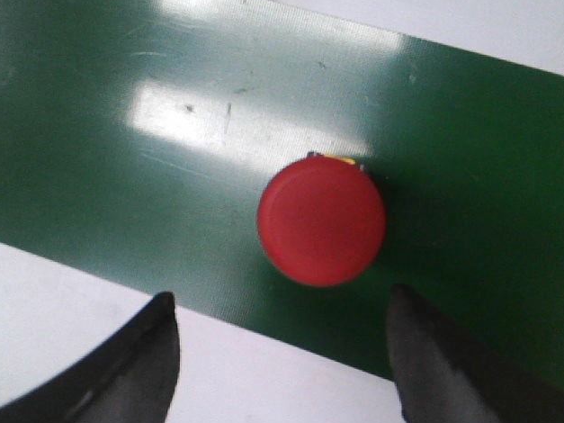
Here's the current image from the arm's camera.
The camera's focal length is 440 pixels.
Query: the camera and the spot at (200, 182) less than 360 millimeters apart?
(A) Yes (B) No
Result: (A)
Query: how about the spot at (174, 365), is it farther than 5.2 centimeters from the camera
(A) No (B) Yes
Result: (B)
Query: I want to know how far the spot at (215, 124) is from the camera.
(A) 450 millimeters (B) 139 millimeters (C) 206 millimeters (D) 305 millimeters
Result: (C)
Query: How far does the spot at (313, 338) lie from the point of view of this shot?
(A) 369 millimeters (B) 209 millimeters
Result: (B)
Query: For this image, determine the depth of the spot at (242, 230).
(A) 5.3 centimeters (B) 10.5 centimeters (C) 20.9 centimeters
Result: (C)
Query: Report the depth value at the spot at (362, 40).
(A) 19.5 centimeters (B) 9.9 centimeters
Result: (A)
